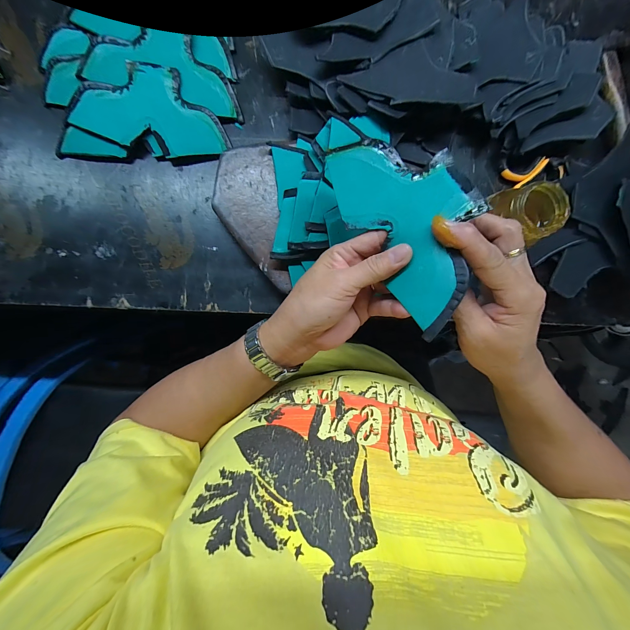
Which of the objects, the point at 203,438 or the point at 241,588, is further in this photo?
the point at 203,438

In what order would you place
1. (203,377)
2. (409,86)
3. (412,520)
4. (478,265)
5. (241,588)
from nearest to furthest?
1. (241,588)
2. (412,520)
3. (478,265)
4. (203,377)
5. (409,86)

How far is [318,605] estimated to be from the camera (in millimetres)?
125

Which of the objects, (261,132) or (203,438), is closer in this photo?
(203,438)

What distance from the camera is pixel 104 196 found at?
309 millimetres

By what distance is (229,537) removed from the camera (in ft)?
0.48

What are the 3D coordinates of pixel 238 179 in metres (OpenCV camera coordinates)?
(-0.086, -0.153, 0.304)

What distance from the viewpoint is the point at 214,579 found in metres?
0.13

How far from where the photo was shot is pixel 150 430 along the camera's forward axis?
0.25m

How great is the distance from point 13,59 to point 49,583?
492 mm

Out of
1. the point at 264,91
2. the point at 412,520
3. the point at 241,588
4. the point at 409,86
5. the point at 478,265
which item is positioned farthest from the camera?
the point at 264,91

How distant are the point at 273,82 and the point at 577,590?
49.6cm

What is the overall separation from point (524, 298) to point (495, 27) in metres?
0.36

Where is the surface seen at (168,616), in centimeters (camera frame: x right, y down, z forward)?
(-6.4, 13.2, 11.9)

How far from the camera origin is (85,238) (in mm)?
310

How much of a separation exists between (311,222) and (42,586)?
305mm

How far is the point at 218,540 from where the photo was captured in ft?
0.48

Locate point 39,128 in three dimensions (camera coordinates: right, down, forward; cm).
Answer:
(-31.1, -21.1, 30.5)

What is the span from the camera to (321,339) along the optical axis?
22.8cm

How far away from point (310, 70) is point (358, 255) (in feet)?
0.79

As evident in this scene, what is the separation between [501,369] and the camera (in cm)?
21.8

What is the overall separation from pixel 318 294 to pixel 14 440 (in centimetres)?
65.7

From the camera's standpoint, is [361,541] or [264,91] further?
[264,91]
